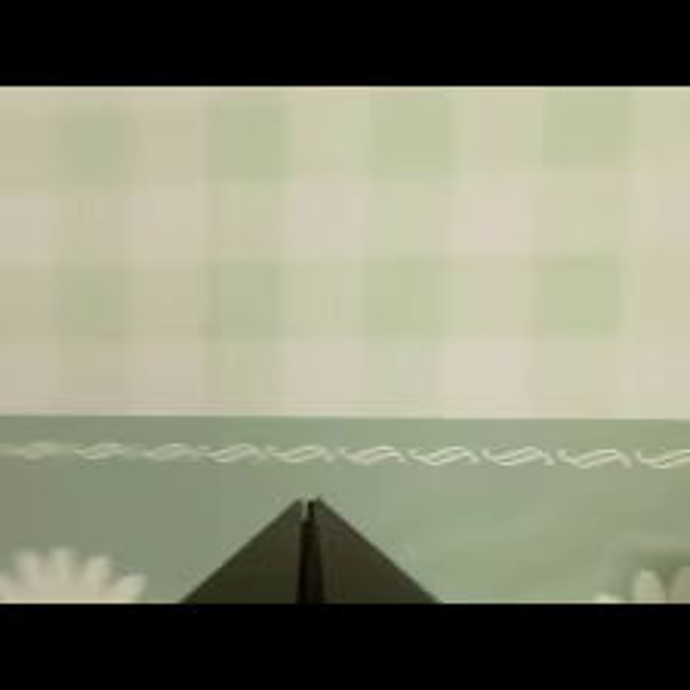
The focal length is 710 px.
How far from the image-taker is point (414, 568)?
0.369 meters

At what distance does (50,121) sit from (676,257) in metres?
0.312

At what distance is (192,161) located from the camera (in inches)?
13.91

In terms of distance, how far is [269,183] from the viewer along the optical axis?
0.351 metres

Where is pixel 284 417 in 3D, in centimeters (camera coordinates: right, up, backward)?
(-0.8, -1.8, -36.9)

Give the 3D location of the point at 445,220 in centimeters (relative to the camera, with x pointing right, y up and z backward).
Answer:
(7.1, 8.0, -34.4)

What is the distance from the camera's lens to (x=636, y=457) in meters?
0.346

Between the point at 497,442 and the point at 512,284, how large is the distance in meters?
0.079

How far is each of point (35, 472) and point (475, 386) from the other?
0.242 meters

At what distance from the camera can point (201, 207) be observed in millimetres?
357

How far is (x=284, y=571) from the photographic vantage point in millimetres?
146

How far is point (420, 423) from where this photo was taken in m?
0.360

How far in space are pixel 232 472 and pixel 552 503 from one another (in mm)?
165

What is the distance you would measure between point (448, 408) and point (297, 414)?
77 mm

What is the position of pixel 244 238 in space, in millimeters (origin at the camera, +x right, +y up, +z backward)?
(-28, 73, -358)

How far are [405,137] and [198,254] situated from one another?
11.7 centimetres

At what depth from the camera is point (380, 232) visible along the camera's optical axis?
349 mm

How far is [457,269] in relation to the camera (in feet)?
1.138
